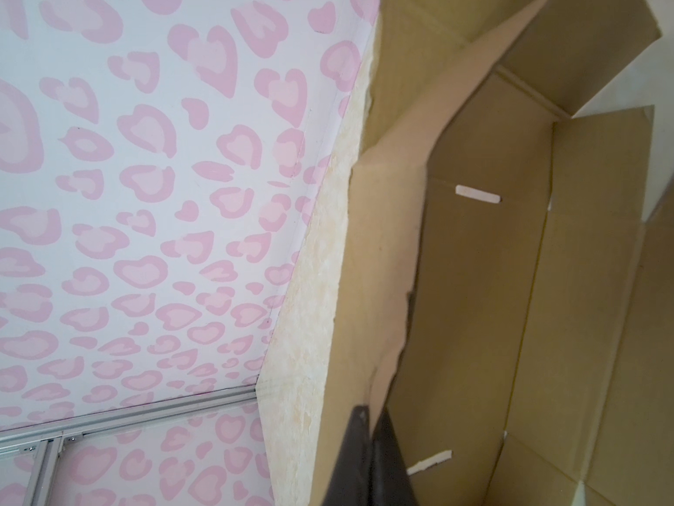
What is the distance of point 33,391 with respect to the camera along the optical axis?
1.995 feet

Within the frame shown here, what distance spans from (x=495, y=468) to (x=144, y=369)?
27.92 inches

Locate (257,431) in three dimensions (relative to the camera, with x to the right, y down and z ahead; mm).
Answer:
(-205, 442, 799)

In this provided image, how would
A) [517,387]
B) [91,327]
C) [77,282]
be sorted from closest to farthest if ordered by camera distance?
1. [517,387]
2. [77,282]
3. [91,327]

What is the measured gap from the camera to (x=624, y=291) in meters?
0.14

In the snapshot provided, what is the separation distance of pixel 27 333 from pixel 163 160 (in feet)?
1.22

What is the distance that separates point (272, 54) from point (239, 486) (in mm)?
821

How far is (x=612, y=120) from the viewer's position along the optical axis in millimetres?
148

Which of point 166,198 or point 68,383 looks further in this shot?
point 68,383

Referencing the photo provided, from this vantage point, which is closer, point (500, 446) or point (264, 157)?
point (500, 446)

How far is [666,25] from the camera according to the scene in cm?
13.5

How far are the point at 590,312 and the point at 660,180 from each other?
0.236 feet

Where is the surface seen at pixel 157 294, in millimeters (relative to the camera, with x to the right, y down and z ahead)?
(-320, 70, 567)

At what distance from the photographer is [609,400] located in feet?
0.46

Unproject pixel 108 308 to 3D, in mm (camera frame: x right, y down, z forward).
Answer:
(-392, 91, 553)

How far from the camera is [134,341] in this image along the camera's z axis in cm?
61.5

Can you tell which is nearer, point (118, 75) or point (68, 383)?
point (118, 75)

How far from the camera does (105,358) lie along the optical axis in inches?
24.31

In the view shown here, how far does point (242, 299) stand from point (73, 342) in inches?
11.20

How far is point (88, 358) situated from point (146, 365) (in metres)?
0.10

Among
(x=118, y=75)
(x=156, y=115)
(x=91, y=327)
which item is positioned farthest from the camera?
(x=91, y=327)

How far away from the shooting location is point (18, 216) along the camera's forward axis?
0.43 meters

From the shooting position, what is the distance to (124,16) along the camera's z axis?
13.40 inches
